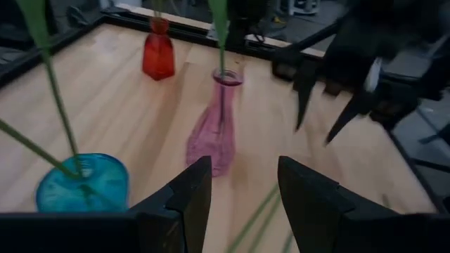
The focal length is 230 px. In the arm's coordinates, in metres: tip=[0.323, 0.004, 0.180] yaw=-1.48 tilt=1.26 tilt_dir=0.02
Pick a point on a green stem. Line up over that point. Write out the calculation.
Green stem: at (238, 239)
Spot straight below the gripper: below the image
Gap right in the image ~ 0.042 m
Gap up in the image ~ 0.054 m
Image right, in the arm's axes = (cos(yaw), sin(yaw)) = (cos(-1.48), sin(-1.48)) = (0.091, -0.996)
Image up, in the arm's axes = (-sin(yaw), cos(yaw)) = (0.996, 0.091)
Move = gap right * image right + gap up * image up = 0.042 * (0.091, -0.996) + 0.054 * (0.996, 0.091) = (0.058, -0.037) m
Goal = tip + move = (0.323, 0.004) + (0.058, -0.037) = (0.381, -0.033) m
Length of the move = sqrt(0.058**2 + (-0.037)**2) = 0.069 m
Lined up before moving (within 0.02 m)? 0.069 >= 0.02, so no
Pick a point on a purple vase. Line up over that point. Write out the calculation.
Purple vase: at (211, 138)
Spot straight below the gripper: below the image
Gap right in the image ~ -0.005 m
Gap up in the image ~ 0.152 m
Image right, in the arm's axes = (cos(yaw), sin(yaw)) = (cos(-1.48), sin(-1.48)) = (0.091, -0.996)
Image up, in the arm's axes = (-sin(yaw), cos(yaw)) = (0.996, 0.091)
Move = gap right * image right + gap up * image up = -0.005 * (0.091, -0.996) + 0.152 * (0.996, 0.091) = (0.151, 0.019) m
Goal = tip + move = (0.323, 0.004) + (0.151, 0.019) = (0.474, 0.023) m
Length of the move = sqrt(0.151**2 + 0.019**2) = 0.152 m
Lined up before moving (within 0.02 m)? 0.152 >= 0.02, so no
